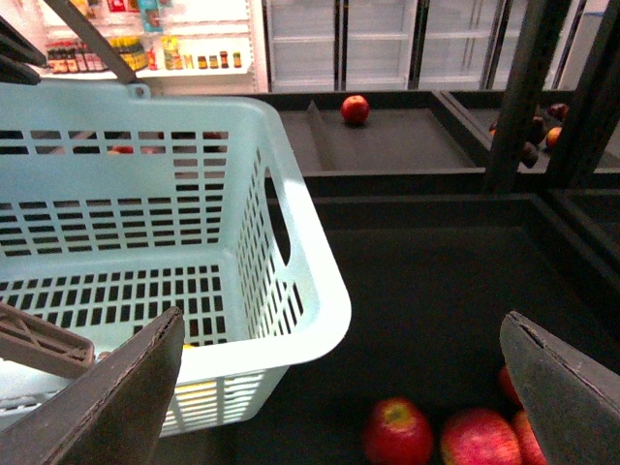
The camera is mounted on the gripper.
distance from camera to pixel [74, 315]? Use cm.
In camera coordinates, pixel [74, 315] has a depth of 39.6 cm.
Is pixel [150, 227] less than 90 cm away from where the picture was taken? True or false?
True
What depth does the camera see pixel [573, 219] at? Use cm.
The range from the camera to pixel [573, 219] is 74.1 cm.
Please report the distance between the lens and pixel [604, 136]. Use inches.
The estimated depth of pixel [604, 136] from the camera is 30.5 in.
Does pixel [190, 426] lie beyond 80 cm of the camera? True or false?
False
